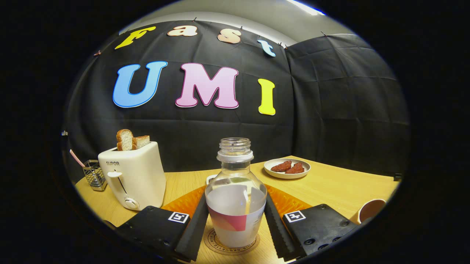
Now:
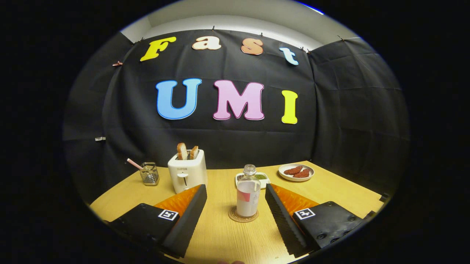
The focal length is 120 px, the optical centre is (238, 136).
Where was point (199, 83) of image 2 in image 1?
[164, 66]
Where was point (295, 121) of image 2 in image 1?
[273, 112]
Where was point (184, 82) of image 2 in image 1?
[148, 65]
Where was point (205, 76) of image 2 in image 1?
[173, 59]
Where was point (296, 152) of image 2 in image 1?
[276, 147]
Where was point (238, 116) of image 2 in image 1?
[206, 102]
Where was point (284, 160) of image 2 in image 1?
[263, 157]
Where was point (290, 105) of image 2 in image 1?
[268, 95]
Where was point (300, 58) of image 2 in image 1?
[277, 51]
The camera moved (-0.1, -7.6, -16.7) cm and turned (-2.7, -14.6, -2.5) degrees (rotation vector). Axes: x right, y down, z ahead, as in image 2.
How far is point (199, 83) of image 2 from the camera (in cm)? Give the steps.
Same point in image 1: (164, 66)
Lens distortion: too large to triangulate
Estimated depth ≈ 65.5 cm
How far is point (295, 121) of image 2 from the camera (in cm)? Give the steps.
Same point in image 1: (273, 112)
Lens distortion: too large to triangulate
Estimated depth ≈ 89.3 cm
